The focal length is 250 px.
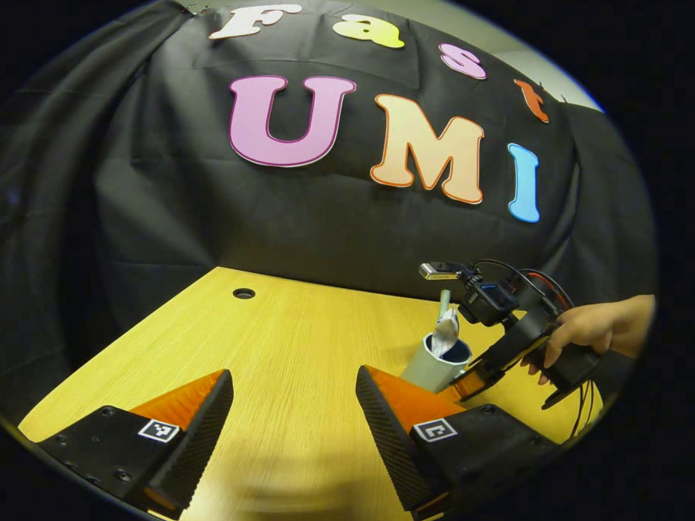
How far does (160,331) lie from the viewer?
0.979 ft

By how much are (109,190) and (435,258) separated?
3.195 feet

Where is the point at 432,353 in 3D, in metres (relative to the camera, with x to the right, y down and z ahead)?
(0.117, 0.135, 0.285)

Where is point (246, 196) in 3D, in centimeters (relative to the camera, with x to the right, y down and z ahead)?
(-24.1, -18.5, 54.2)

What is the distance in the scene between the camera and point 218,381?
0.107 metres

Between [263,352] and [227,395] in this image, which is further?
[263,352]

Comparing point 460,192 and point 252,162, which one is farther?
point 460,192

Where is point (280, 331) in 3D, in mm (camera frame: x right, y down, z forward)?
(-118, 148, 410)

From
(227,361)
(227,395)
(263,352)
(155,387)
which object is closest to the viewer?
(227,395)

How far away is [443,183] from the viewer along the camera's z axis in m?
0.589

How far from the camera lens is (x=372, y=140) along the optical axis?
1.736ft

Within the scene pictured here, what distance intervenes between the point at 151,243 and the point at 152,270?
10.0cm

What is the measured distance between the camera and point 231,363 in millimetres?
293

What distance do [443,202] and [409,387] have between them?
598 millimetres

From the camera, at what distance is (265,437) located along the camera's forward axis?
19.0 centimetres

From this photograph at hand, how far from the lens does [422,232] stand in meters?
0.633

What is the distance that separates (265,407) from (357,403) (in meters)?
0.126

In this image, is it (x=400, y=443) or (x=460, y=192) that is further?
(x=460, y=192)

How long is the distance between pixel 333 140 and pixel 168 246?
54.6 centimetres

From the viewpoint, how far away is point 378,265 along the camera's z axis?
0.663m

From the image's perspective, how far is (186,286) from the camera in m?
0.595

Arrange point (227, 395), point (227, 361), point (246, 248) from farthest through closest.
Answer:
1. point (246, 248)
2. point (227, 361)
3. point (227, 395)

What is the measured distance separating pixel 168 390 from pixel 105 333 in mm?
686
